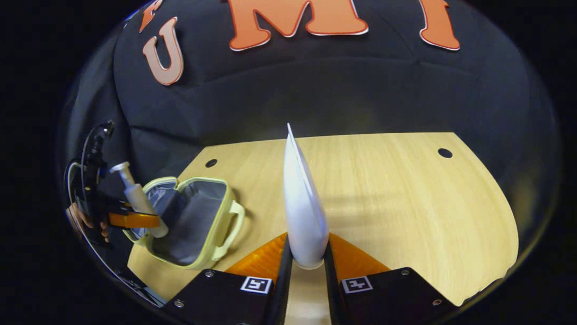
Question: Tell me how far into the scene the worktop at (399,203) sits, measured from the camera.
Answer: 31.6 centimeters

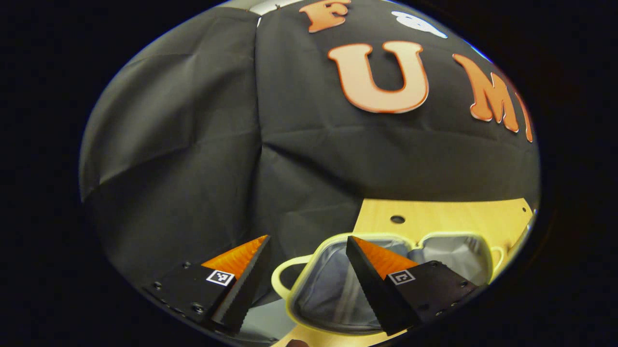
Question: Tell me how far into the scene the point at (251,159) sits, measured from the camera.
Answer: 55.7 centimeters

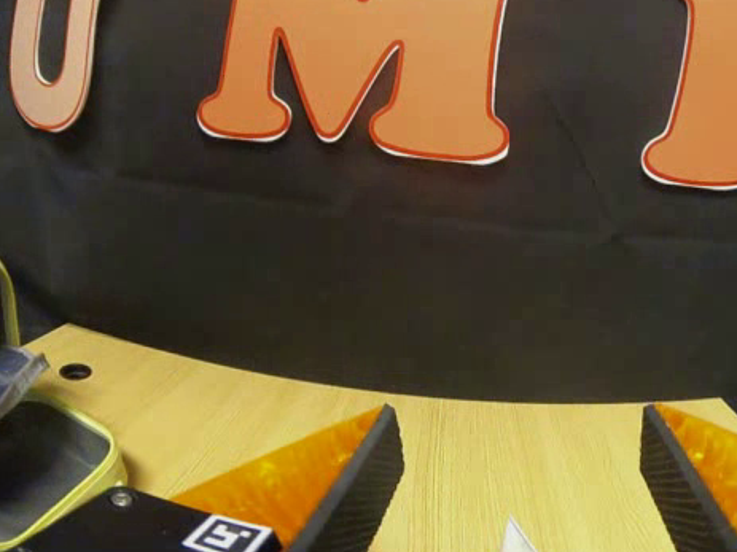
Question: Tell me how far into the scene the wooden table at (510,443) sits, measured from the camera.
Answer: 59.3 centimeters

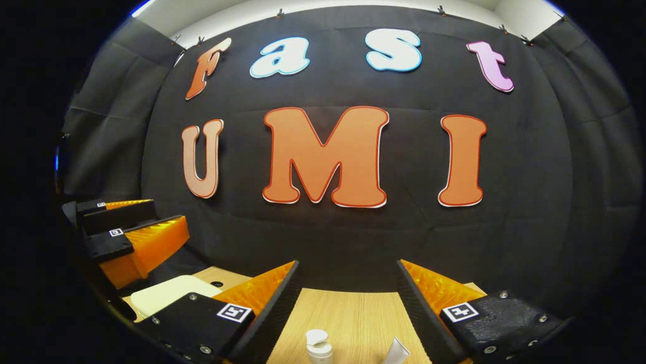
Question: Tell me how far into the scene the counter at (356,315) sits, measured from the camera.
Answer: 46.2 centimeters

